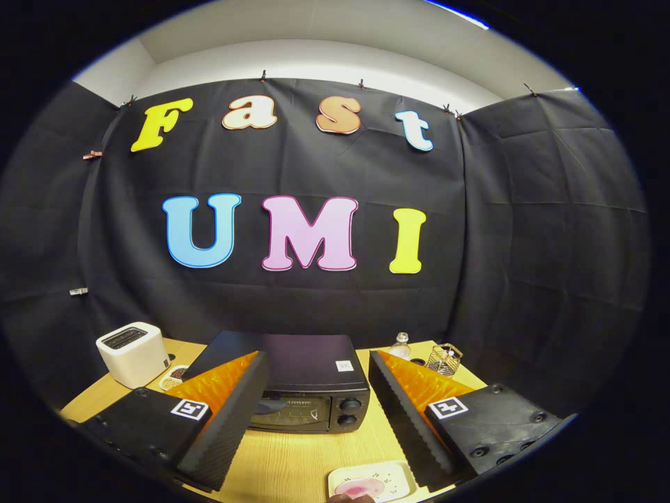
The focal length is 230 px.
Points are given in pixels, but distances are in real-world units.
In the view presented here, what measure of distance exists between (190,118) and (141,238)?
66.7 centimetres

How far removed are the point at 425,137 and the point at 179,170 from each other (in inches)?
45.84

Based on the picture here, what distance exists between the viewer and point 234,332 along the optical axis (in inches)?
19.25

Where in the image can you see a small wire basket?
(444, 359)

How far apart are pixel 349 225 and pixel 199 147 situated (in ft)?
2.43

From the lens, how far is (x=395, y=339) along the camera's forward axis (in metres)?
0.95

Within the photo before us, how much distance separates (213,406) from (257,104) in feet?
3.80

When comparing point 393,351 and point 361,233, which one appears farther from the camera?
point 361,233

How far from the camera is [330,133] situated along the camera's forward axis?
87.0 cm

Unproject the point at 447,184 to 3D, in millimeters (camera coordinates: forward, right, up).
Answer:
(1006, 564, 385)

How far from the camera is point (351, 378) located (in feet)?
1.07

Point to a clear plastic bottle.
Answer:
(400,346)

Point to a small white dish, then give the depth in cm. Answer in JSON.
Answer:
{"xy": [171, 381], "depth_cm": 41.5}

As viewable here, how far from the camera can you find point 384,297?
3.051 feet

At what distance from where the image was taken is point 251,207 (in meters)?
0.80

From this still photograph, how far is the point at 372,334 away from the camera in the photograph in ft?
3.02

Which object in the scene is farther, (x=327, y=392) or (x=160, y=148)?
(x=160, y=148)

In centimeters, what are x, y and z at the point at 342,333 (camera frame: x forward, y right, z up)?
(88.8, 3.4, -38.7)

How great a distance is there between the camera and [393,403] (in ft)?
0.27

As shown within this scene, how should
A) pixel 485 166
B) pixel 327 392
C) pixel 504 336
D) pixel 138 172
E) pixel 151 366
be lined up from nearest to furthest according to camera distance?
pixel 327 392 < pixel 151 366 < pixel 138 172 < pixel 504 336 < pixel 485 166
